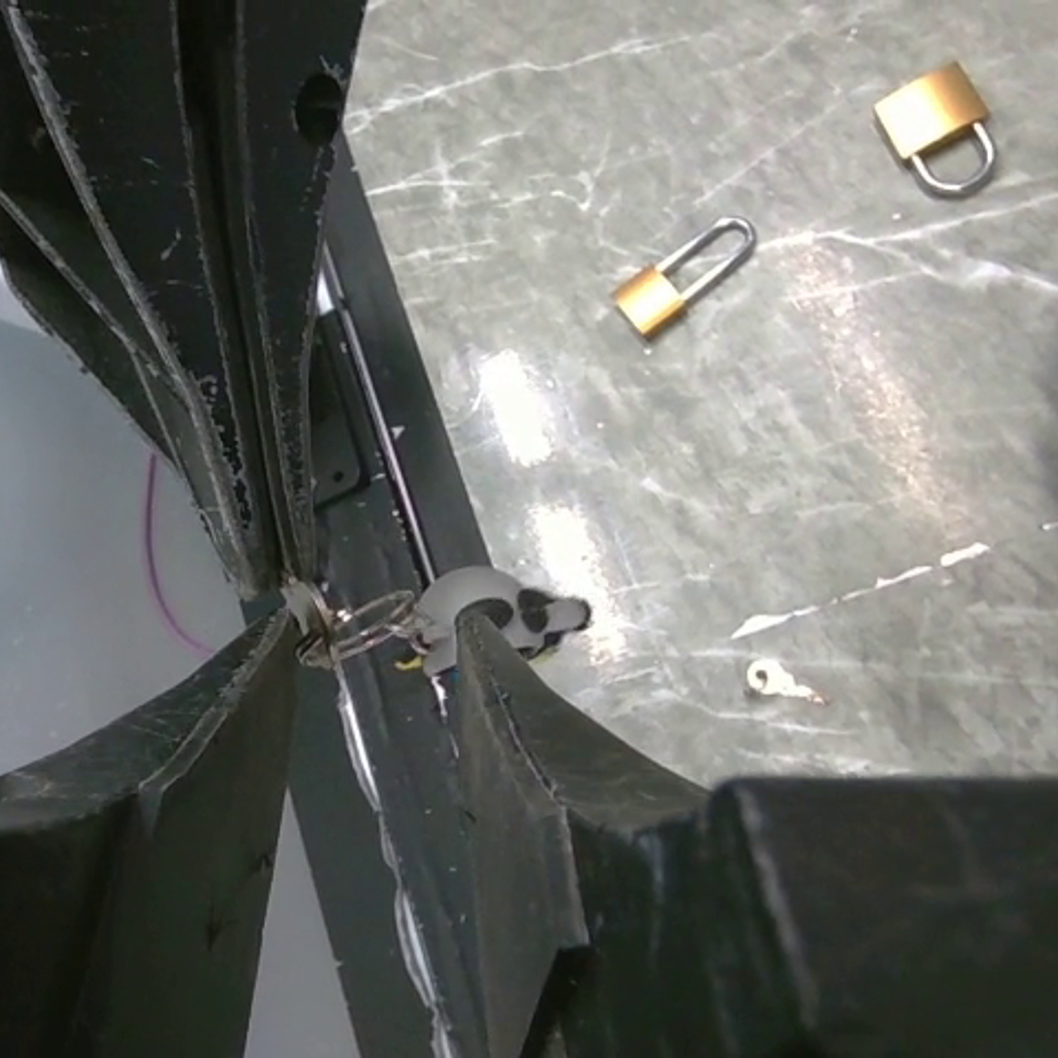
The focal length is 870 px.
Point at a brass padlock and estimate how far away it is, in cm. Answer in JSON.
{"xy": [940, 109], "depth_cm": 38.8}
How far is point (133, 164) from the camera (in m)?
0.110
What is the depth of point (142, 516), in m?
0.587
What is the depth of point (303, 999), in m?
0.478
